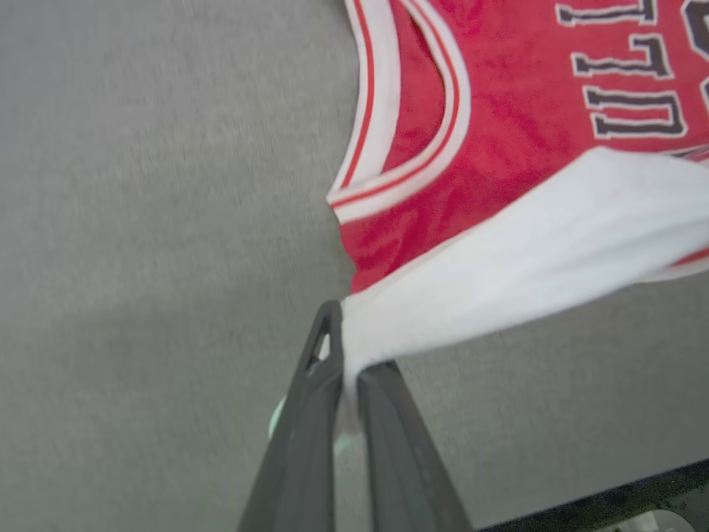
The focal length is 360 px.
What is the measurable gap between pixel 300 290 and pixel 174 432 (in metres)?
0.102

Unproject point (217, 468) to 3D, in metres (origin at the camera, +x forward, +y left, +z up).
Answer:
(0.190, 0.073, -0.107)

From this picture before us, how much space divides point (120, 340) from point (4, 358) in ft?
0.260

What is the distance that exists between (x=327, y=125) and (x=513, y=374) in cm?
17.3

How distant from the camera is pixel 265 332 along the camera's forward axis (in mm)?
194

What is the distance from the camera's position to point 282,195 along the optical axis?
20.6 cm

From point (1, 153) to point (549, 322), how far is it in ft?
1.201

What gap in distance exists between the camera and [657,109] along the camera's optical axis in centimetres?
20.5

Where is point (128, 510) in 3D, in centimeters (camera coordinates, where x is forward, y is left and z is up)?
(18.8, 12.2, -13.2)

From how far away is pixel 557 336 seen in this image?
0.623 ft

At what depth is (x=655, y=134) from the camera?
8.01 inches

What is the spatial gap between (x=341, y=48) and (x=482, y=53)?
8.7 centimetres

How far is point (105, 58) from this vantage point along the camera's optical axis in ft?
0.790

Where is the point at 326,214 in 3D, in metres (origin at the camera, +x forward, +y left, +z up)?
(0.201, 0.017, 0.029)

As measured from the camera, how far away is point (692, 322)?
0.189m

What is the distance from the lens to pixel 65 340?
0.202 metres

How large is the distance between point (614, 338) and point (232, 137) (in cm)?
24.2

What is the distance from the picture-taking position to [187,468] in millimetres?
190
